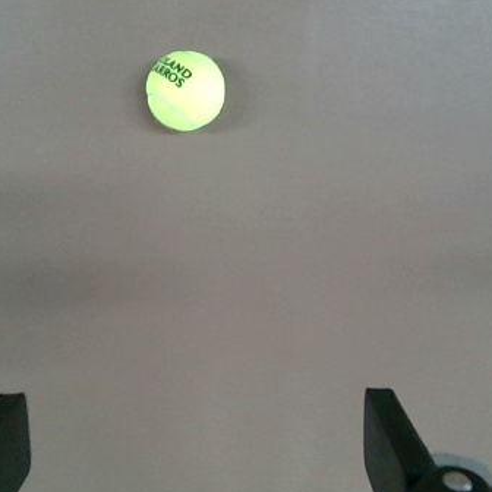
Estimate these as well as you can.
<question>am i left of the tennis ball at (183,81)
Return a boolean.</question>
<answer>False</answer>
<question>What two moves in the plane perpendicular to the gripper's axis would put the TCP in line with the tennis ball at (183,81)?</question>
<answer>3.5 centimetres left; 12.6 centimetres up.</answer>
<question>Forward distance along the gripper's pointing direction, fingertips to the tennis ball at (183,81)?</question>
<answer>Around 33.2 centimetres.</answer>
